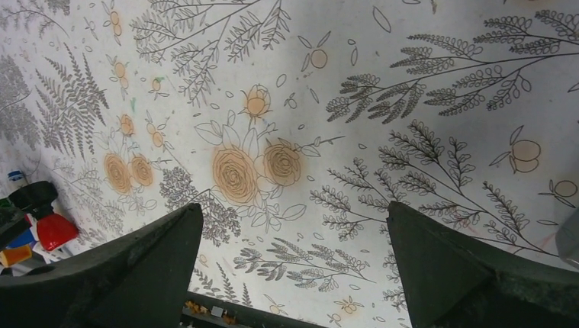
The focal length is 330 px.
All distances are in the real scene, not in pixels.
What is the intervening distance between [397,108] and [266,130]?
0.255 ft

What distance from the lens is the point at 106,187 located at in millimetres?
324

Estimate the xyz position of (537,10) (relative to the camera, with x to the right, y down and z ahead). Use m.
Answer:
(0.088, -0.054, 0.115)

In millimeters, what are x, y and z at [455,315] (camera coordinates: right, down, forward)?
(44, 40, 86)

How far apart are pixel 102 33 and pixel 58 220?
241 mm

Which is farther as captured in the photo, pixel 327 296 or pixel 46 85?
pixel 46 85

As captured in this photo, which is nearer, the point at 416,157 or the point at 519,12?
the point at 519,12

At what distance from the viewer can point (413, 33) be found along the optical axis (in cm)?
13.8

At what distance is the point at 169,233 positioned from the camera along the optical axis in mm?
114

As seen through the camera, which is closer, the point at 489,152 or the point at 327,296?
the point at 489,152

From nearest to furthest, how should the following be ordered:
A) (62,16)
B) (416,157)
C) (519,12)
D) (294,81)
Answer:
(519,12) → (416,157) → (294,81) → (62,16)

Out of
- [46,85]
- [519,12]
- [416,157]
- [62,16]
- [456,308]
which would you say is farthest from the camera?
[46,85]

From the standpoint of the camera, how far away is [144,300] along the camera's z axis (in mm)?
95

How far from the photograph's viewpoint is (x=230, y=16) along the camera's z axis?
18.6 cm

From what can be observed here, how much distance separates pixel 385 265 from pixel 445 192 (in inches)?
2.16

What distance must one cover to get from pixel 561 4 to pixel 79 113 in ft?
1.149

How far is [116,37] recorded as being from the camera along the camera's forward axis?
0.813 feet

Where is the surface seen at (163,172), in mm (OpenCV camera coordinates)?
(-100, 7, 265)

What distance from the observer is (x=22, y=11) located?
0.310 metres

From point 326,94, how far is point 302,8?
0.143 feet

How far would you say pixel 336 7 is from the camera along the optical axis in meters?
0.153

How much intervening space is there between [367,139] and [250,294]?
0.158 m

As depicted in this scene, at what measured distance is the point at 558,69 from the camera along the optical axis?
11.6cm
